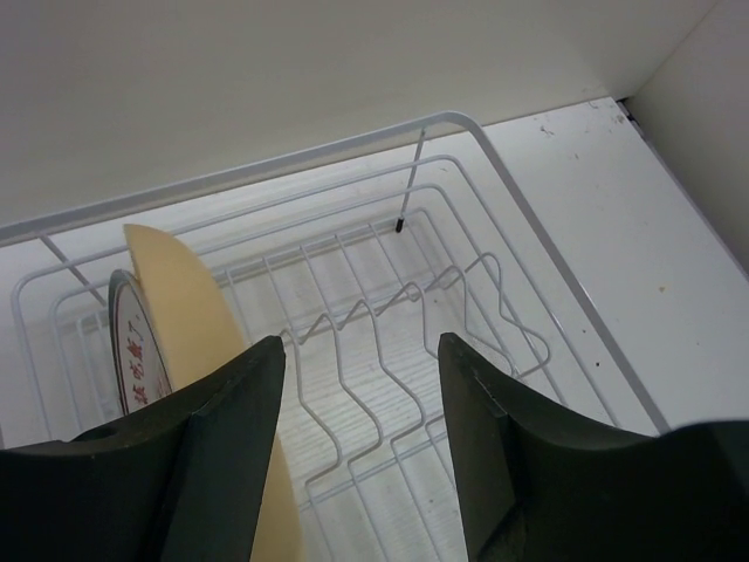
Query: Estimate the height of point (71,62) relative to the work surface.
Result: 14.3 cm
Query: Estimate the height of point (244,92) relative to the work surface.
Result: 10.0 cm
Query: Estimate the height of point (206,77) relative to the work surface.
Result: 11.8 cm
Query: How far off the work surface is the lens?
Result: 34.5 cm
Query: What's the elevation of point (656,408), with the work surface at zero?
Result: 0.0 cm
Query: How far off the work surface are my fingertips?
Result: 20.2 cm
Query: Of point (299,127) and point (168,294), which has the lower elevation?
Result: point (299,127)
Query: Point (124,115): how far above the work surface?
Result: 10.1 cm
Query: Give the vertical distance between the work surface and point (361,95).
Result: 7.5 cm
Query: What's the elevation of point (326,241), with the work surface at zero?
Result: 0.0 cm
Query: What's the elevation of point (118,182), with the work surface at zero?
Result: 4.0 cm
